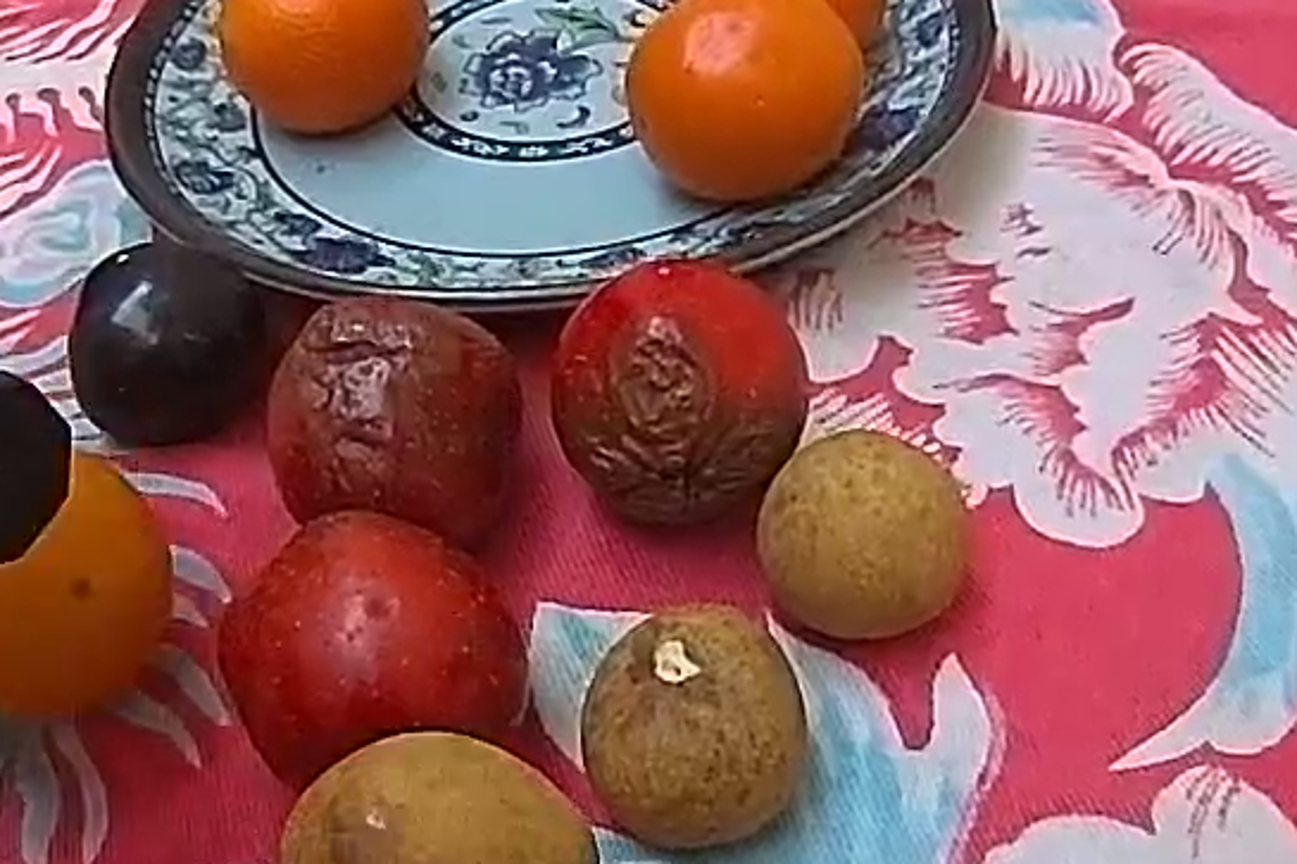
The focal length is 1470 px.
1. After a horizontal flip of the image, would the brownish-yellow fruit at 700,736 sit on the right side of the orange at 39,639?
no
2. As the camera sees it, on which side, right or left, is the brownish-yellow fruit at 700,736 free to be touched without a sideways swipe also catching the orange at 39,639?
right
